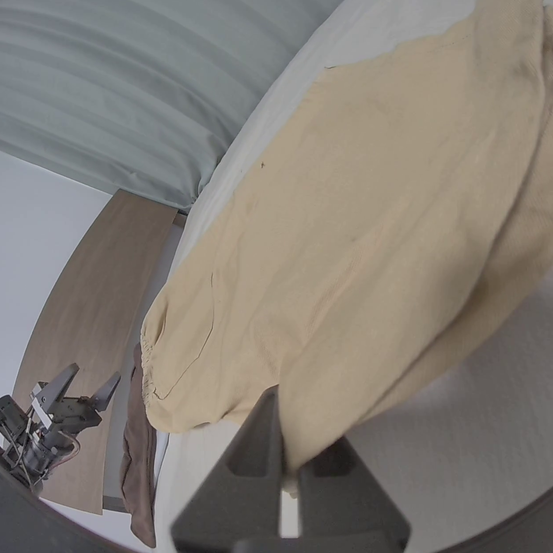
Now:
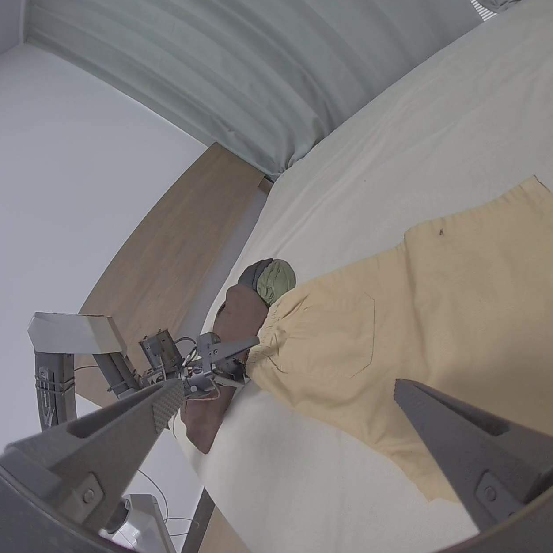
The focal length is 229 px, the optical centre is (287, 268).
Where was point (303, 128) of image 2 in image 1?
[200, 149]
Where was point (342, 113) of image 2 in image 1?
[235, 122]
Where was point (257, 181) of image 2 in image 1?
[171, 218]
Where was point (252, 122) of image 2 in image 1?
[150, 157]
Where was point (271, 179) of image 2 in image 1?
[185, 212]
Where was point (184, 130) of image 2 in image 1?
[86, 184]
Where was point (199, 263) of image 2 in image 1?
[120, 322]
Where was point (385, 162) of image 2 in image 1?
[260, 142]
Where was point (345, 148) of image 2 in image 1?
[236, 152]
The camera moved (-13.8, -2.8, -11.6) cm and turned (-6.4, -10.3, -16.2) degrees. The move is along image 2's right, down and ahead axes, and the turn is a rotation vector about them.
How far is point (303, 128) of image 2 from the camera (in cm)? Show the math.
Same point in image 1: (200, 149)
Lens distortion: too large to triangulate
Estimated depth: about 112.6 cm
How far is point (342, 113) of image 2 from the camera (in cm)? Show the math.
Same point in image 1: (235, 122)
Lens distortion: too large to triangulate
Estimated depth: about 101.1 cm
